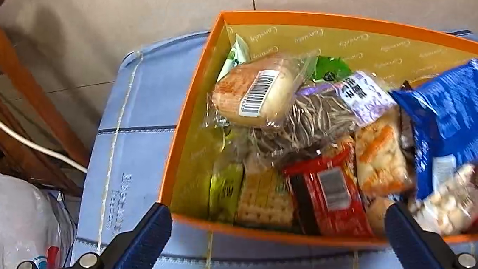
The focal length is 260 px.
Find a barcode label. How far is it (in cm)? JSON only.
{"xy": [251, 105], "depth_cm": 19.1}
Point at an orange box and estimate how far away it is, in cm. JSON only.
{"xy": [397, 53], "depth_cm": 27.8}
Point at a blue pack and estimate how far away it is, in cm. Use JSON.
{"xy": [446, 109], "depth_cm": 15.4}
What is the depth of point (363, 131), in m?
0.222
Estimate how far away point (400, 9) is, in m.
0.320
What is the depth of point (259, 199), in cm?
20.8
